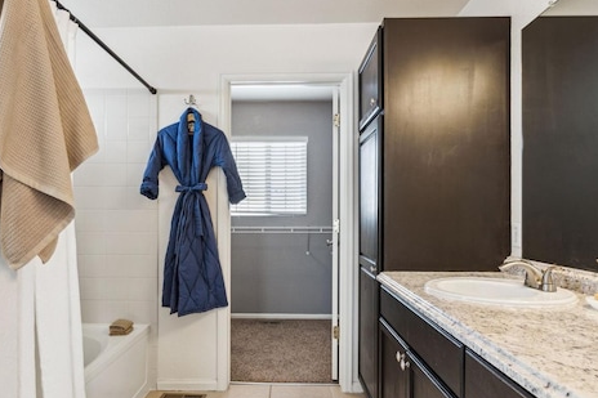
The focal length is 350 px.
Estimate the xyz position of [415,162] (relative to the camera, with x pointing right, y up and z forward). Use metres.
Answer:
(0.53, 0.16, 1.67)

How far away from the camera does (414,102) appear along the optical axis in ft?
5.53

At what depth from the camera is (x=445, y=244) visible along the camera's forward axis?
1652 mm

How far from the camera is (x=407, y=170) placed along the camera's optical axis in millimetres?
1662

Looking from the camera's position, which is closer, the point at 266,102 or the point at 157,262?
the point at 157,262

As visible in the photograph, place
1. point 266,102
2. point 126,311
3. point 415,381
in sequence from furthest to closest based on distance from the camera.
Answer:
point 266,102, point 126,311, point 415,381

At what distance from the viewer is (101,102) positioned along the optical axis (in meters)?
2.25

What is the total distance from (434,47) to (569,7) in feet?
1.54

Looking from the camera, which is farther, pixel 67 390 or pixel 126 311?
pixel 126 311

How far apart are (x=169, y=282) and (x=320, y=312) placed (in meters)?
2.12

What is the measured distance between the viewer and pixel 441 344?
3.32 feet

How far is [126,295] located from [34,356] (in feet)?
4.41

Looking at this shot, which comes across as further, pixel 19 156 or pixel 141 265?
pixel 141 265

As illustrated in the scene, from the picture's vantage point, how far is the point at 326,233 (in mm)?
3824

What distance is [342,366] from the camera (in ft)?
7.28

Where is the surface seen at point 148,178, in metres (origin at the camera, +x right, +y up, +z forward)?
(-0.93, 0.12, 2.09)

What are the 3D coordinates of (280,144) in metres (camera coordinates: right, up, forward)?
(-0.22, 0.58, 3.88)

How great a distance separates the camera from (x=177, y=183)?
2225 millimetres

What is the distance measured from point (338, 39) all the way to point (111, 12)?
141 centimetres

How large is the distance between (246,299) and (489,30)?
313 cm

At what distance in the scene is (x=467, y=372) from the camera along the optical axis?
871 mm

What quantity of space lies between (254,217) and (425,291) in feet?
9.06

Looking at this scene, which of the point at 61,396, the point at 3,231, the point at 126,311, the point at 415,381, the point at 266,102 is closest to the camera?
the point at 3,231
